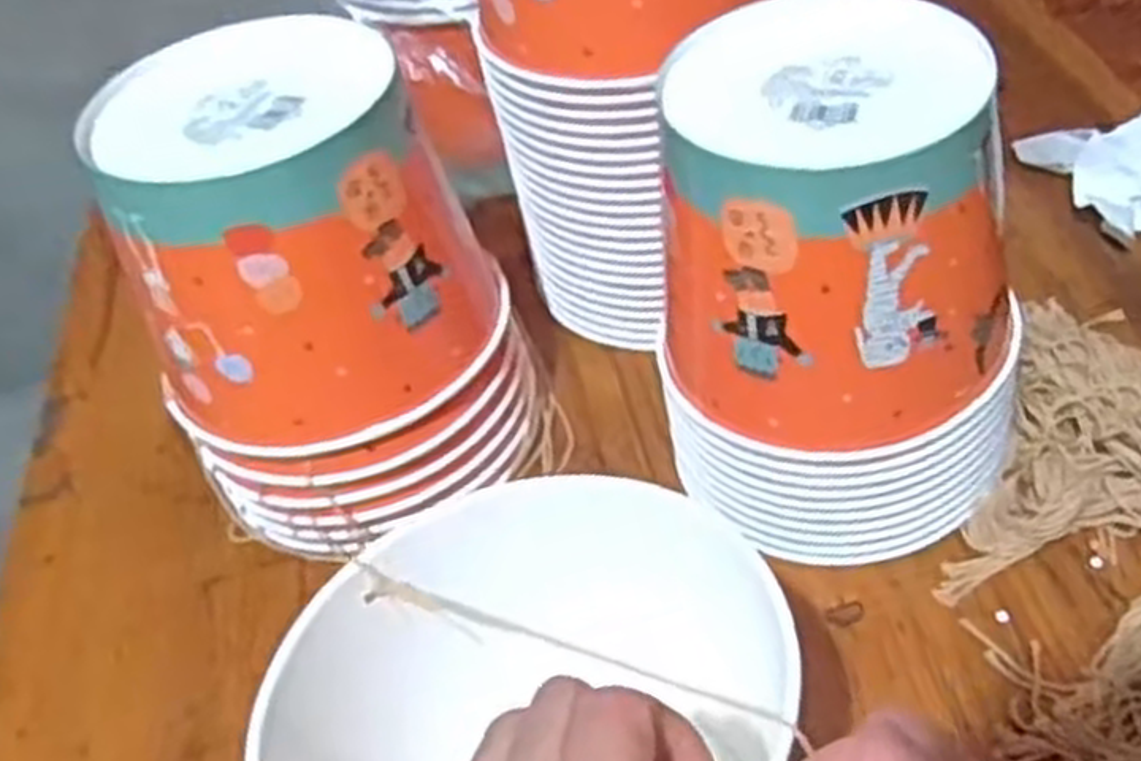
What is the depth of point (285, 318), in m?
0.484
